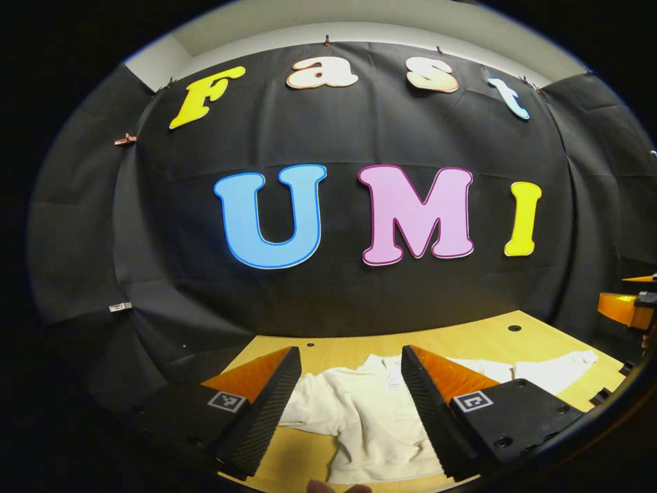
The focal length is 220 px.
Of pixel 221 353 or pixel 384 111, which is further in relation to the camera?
pixel 221 353

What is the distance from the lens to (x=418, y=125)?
528 millimetres

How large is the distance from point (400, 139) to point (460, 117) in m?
0.245

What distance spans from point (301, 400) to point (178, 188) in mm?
796

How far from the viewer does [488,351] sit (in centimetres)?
45.1

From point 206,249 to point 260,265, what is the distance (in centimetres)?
20.2

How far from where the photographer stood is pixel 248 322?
0.722 metres

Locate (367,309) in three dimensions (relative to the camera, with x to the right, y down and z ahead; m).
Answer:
(0.122, 0.226, 0.660)

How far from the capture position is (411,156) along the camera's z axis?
1.789 feet

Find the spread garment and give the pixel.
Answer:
[365,418]

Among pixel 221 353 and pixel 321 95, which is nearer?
pixel 321 95

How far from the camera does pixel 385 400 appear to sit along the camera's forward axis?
345mm

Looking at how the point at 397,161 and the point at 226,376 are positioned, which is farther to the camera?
the point at 397,161

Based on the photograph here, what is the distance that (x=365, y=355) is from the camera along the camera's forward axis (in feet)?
1.953

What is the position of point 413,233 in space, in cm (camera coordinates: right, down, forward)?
(23.6, -4.1, 57.5)

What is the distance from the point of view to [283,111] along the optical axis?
547mm

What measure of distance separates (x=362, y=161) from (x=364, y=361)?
2.152 feet

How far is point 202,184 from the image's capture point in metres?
0.591
